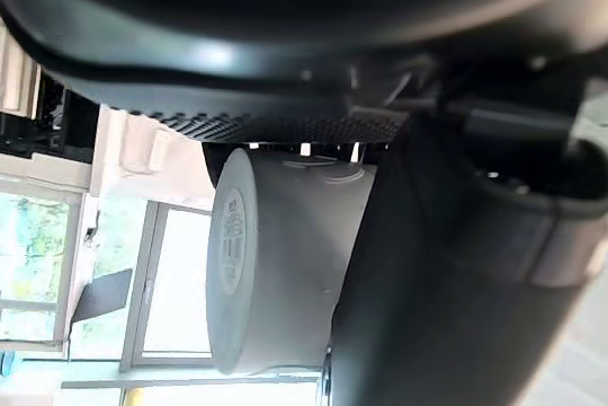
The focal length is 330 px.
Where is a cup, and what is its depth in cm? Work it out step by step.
Pixel: (280, 272)
Edges: (265, 372), (299, 155)
Apparent span = √((299 - 265)² + (372 - 155)²) = 220 px
Real span ≈ 5.4 cm
Depth = focal length × real span / apparent span = 330 × 5.4 / 220 = 8.1 cm
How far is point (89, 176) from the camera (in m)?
1.262
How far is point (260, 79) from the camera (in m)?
0.045
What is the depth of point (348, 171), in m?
0.091
